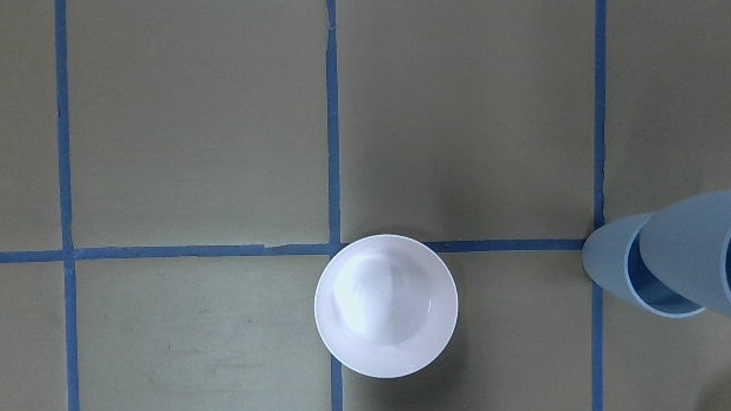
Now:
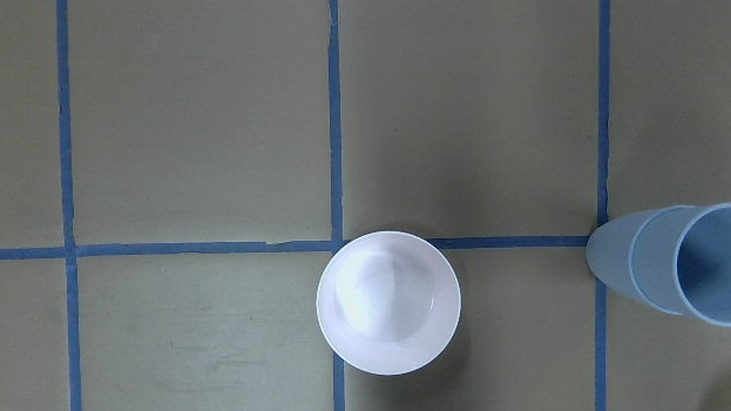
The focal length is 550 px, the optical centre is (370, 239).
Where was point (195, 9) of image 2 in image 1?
[193, 14]
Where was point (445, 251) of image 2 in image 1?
[442, 255]
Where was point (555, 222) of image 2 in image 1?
[552, 225]
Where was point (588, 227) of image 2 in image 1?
[584, 230]
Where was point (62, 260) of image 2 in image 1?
[61, 263]
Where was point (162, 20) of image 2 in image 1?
[161, 24]
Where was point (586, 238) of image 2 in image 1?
[582, 242]
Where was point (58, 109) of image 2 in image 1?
[56, 113]
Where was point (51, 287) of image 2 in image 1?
[49, 290]
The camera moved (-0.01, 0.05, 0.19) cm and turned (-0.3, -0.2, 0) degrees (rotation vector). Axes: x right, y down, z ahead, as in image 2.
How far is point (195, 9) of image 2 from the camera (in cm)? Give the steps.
Same point in image 1: (193, 14)
Lens distortion: small
Without the rotation = (193, 14) rotated by (0.3, 0.2, 0) degrees = (195, 11)
Parallax in y = 11 - 9 = 2 px, too small to triangulate
Estimated depth ≈ 47.0 cm
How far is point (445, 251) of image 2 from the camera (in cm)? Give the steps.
Same point in image 1: (442, 255)
Lens distortion: small
Without the rotation = (442, 255) rotated by (0.3, 0.2, 0) degrees = (444, 252)
Parallax in x = 444 - 445 = -1 px, too small to triangulate
Estimated depth ≈ 49.0 cm
